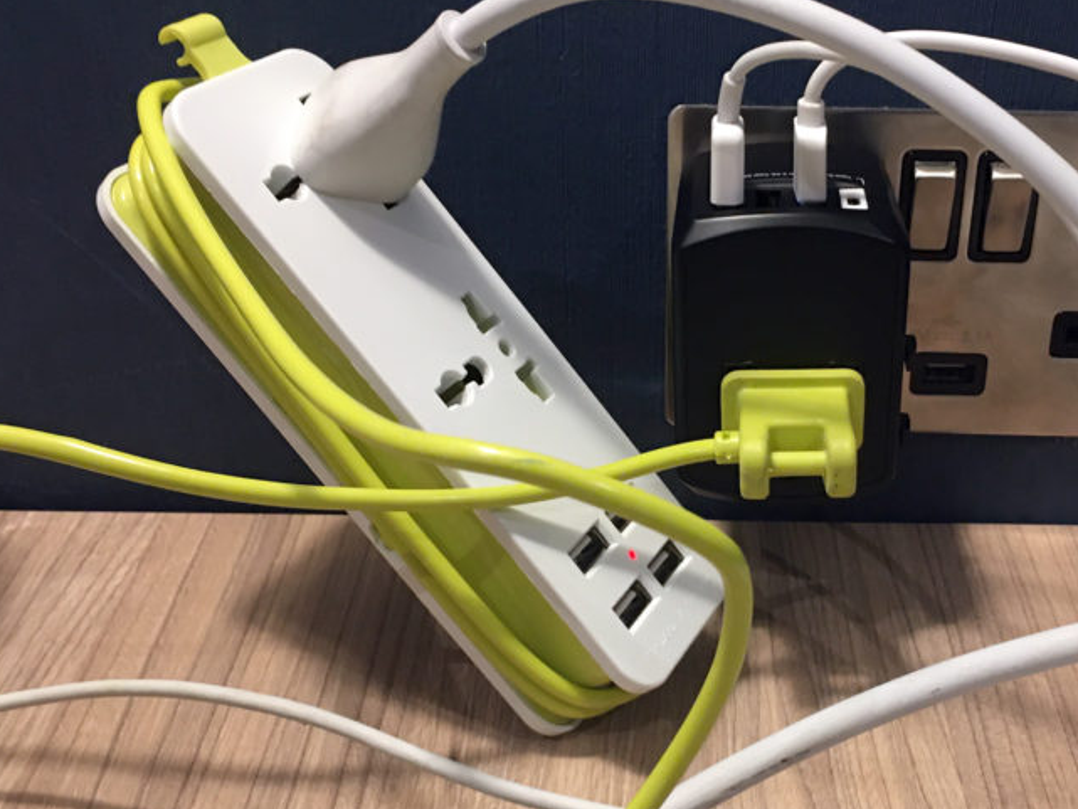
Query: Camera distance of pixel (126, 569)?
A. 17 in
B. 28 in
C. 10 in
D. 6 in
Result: A.
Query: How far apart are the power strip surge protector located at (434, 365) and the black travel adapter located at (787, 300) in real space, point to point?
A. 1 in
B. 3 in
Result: B.
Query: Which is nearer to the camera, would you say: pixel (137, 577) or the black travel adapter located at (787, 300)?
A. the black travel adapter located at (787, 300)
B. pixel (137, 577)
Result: A.
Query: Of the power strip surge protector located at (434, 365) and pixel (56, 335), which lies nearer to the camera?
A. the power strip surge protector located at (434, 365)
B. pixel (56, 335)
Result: A.
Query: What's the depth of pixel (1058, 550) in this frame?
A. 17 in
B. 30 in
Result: A.
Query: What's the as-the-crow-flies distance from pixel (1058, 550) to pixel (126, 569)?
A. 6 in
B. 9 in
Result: B.
